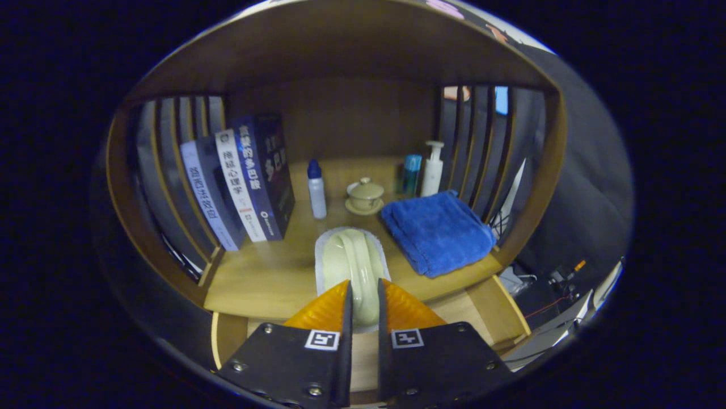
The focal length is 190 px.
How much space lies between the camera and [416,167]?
0.398 meters

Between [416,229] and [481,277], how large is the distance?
0.509 ft

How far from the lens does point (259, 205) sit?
0.905 feet

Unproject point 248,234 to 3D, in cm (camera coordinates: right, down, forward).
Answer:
(-24.6, 5.4, 33.1)

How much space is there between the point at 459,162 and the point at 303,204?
395 millimetres

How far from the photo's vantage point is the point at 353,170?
0.447m

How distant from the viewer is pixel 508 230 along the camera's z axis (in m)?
0.268

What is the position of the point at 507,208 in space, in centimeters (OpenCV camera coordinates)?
(92.0, -3.0, 95.6)

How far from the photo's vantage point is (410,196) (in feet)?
1.496

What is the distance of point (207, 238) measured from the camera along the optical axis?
0.800 ft

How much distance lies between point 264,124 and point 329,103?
0.168 metres

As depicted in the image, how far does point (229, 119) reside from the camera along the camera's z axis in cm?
28.4

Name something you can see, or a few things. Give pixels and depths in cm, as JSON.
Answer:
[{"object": "white pump bottle", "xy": [433, 167], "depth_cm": 41.0}, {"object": "blue cap", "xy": [314, 170], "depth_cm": 33.2}, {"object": "wooden countertop", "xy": [266, 279], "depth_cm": 24.5}, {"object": "saucer", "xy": [372, 211], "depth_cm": 39.3}, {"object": "folded blue towel", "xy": [437, 230], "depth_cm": 28.2}, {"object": "teal bottle", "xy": [411, 172], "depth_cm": 40.6}]

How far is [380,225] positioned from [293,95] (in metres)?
0.379

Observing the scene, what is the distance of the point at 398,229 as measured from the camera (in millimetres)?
310

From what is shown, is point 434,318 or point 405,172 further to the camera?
point 405,172

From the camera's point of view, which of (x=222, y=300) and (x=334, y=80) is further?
(x=334, y=80)

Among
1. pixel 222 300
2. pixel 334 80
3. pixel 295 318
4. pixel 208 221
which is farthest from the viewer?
pixel 334 80
